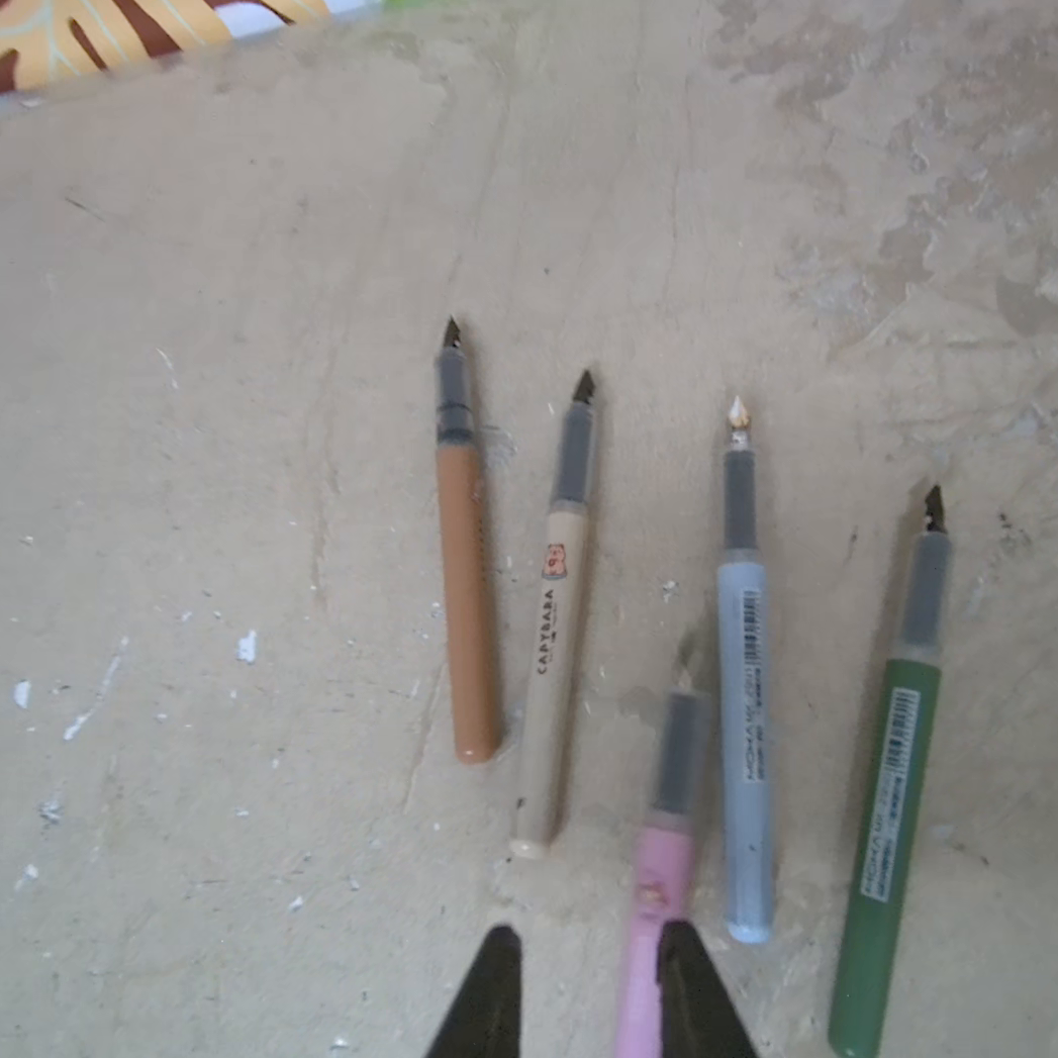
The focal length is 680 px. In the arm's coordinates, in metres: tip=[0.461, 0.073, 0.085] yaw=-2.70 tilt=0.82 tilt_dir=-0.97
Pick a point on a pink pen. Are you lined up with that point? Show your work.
Pink pen: pixel (666, 848)
Going straight down, the gripper lands at: (621, 913)
Error right in the picture ≈ 0.012 m
Error up in the picture ≈ 0.013 m
Picture right, in the arm's axes = (cos(yaw), sin(yaw)) = (cos(-2.70), sin(-2.70)) = (-0.904, -0.427)
Picture up, in the arm's axes = (-sin(yaw), cos(yaw)) = (0.427, -0.904)
Move = error right * picture right + error up * picture up = 0.012 * (-0.904, -0.427) + 0.013 * (0.427, -0.904) = (-0.005, -0.017) m
Target = tip + move = (0.461, 0.073) + (-0.005, -0.017) = (0.456, 0.056) m
Length of the move = sqrt((-0.005)^2 + (-0.017)^2) = 0.018 m
Lined up (within 0.02 m)? 0.018 < 0.02, so yes
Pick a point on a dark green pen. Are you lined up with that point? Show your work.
Dark green pen: pixel (908, 696)
Going straight down, the gripper lands at: (621, 913)
Error right in the picture ≈ 0.067 m
Error up in the picture ≈ 0.044 m
Picture right, in the arm's axes = (cos(yaw), sin(yaw)) = (cos(-2.70), sin(-2.70)) = (-0.904, -0.427)
Picture up, in the arm's axes = (-sin(yaw), cos(yaw)) = (0.427, -0.904)
Move = error right * picture right + error up * picture up = 0.067 * (-0.904, -0.427) + 0.044 * (0.427, -0.904) = (-0.042, -0.068) m
Target = tip + move = (0.461, 0.073) + (-0.042, -0.068) = (0.419, 0.005) m
Length of the move = sqrt((-0.042)^2 + (-0.068)^2) = 0.080 m
Lined up (within 0.02 m)? 0.080 >= 0.02, so no
